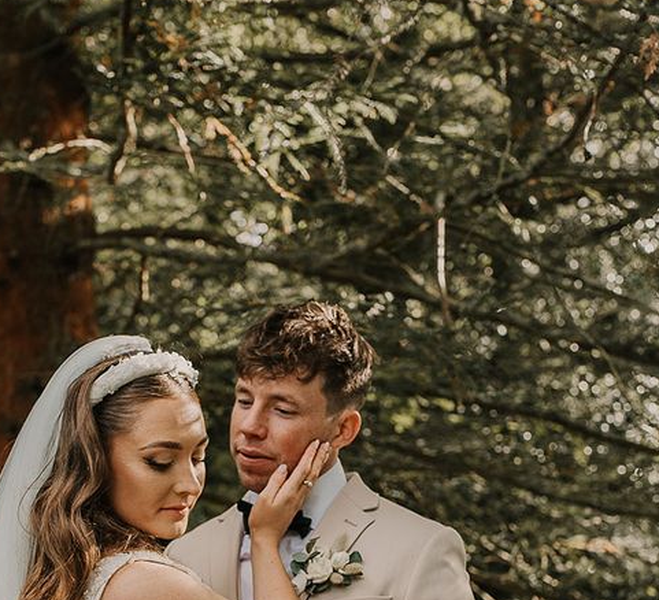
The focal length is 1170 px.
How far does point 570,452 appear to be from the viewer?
5.83 meters

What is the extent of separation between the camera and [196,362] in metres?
4.30

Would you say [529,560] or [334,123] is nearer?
[334,123]

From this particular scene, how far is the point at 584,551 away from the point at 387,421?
1.44 metres

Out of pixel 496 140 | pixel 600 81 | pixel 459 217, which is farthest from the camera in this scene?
pixel 496 140

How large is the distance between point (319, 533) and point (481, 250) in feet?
7.15

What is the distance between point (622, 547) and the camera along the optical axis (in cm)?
606

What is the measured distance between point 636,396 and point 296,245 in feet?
4.81

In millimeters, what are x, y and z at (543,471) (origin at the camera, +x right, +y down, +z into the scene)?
(976, 786, 5438)

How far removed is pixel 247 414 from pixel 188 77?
5.63 ft

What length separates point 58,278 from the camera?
214 inches

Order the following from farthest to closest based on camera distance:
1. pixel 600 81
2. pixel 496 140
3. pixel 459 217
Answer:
pixel 496 140 → pixel 459 217 → pixel 600 81

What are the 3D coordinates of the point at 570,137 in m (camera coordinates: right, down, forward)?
(0.80, -0.54, 3.90)

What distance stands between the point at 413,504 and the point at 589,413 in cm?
93

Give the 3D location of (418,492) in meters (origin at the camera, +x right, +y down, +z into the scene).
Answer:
(0.41, 0.89, 5.45)

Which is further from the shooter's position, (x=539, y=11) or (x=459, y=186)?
(x=459, y=186)

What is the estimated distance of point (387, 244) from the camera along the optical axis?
4580mm

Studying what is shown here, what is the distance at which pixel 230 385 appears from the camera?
4807 millimetres

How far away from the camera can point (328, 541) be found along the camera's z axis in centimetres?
281

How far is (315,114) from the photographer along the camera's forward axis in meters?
3.62

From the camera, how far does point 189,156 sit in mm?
4056

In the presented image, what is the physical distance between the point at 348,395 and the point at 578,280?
164 centimetres

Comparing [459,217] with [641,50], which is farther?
[459,217]
